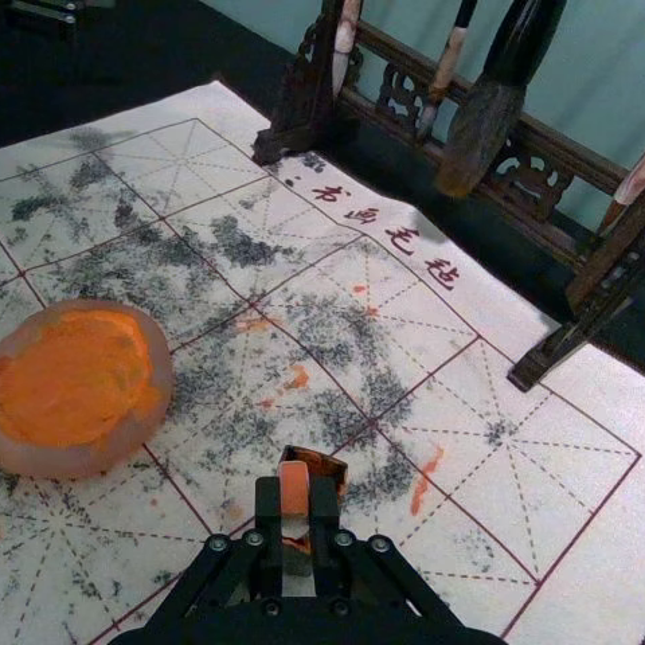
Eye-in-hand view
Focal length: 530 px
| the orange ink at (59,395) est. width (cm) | 7.9 |
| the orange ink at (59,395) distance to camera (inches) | 9.9 |
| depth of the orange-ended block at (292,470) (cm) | 14.4 |
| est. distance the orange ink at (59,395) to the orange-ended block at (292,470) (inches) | 6.0 |
